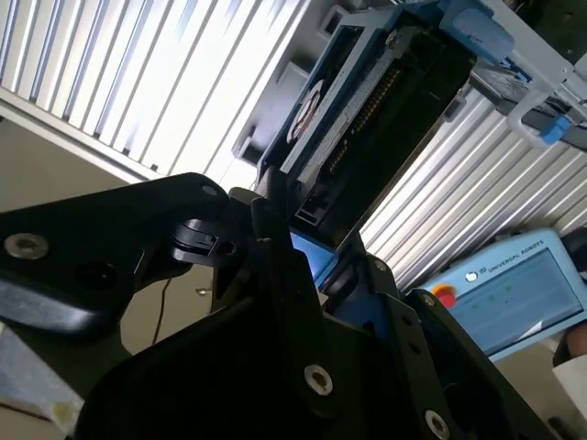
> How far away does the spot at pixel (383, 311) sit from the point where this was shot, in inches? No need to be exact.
The depth is 4 inches.
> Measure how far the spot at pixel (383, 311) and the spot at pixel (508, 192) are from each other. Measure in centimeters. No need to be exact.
Close to 49 centimeters.
